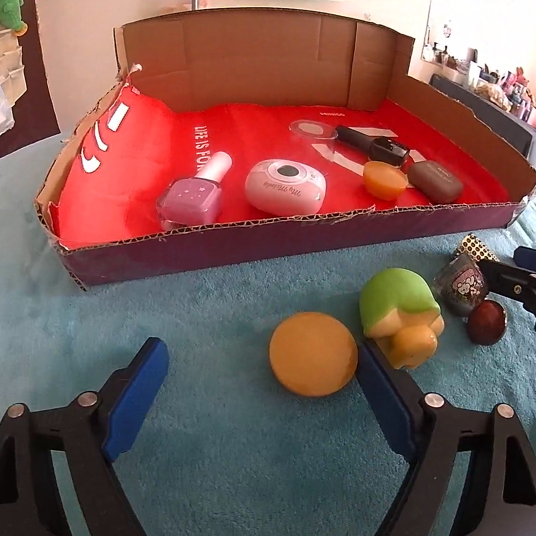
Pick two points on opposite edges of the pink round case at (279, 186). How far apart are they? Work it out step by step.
Actual span ≈ 5.0 cm
Opposite edges: (245, 180), (324, 196)
Span in the image = √((324 - 245)² + (196 - 180)²) = 81 px
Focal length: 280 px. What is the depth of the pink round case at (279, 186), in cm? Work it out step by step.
Depth = focal length × actual span / span in the image = 280 × 5.0 / 81 = 17.3 cm
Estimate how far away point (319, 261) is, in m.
0.159
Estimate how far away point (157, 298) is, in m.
0.139
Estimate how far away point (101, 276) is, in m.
0.133
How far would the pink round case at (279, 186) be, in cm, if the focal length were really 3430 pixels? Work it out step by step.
Depth = focal length × actual span / span in the image = 3430 × 5.0 / 81 = 211.7 cm
